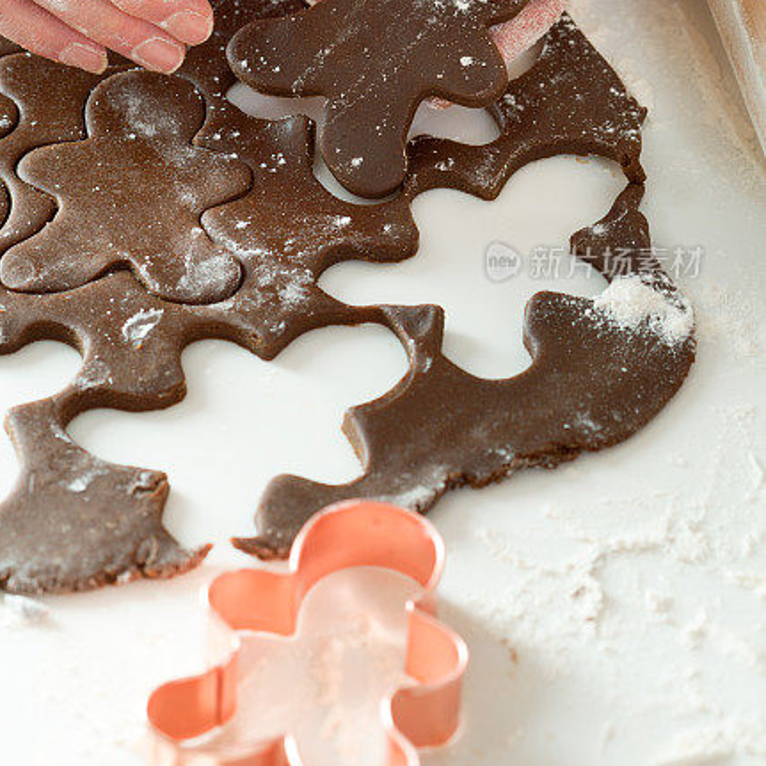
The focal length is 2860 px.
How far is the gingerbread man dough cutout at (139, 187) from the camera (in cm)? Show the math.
Edges: (18, 174), (250, 174)
Physical span ≈ 7.2 cm
Span in pixels = 250 - 18 = 232 px
Distance from the camera = focal length · physical span / span in pixels = 2860 · 7.2 / 232 = 88.8 cm
